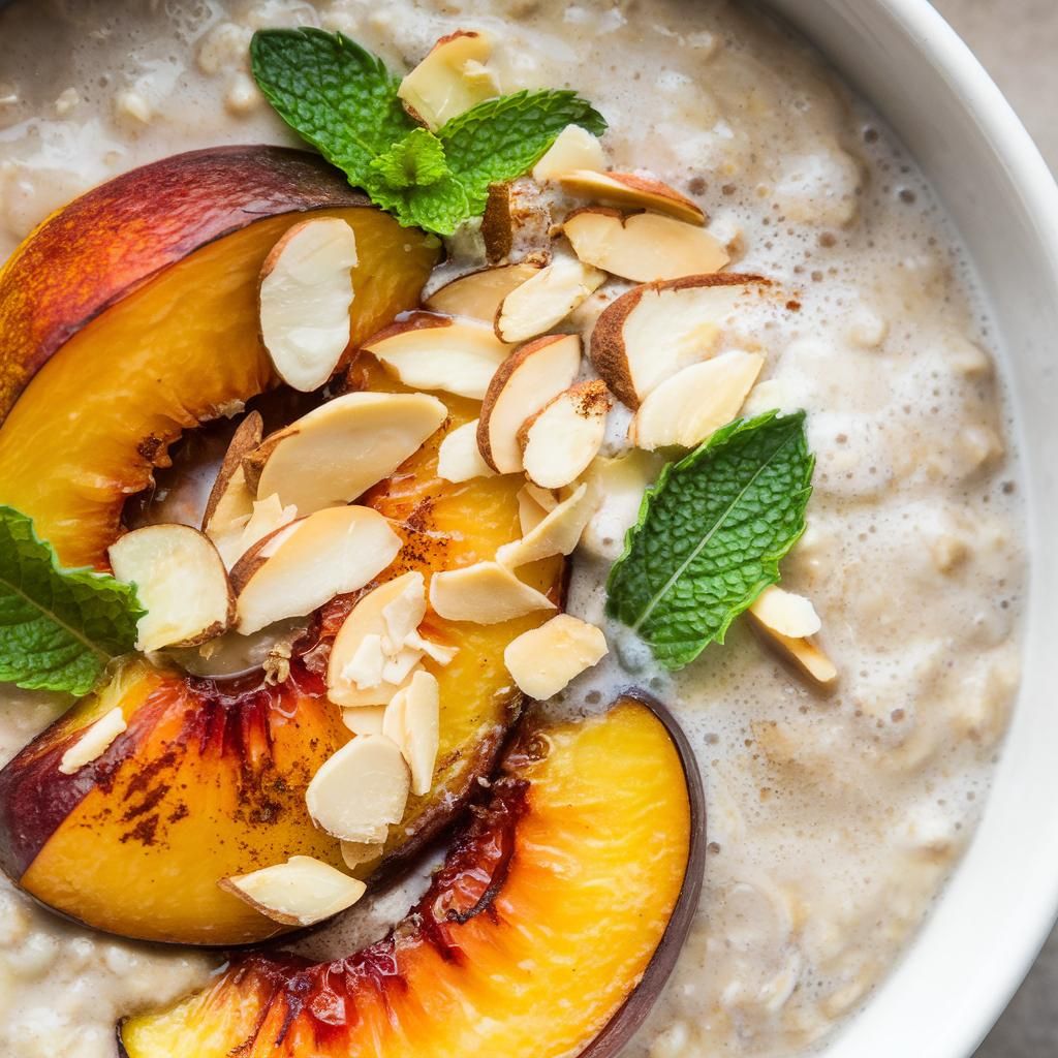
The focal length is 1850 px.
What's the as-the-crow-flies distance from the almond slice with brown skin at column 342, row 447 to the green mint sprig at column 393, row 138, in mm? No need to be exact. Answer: 41
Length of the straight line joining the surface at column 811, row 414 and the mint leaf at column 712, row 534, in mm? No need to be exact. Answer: 21
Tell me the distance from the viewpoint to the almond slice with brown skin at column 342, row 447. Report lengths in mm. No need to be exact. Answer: 226
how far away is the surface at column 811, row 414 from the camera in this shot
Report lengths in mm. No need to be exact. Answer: 234
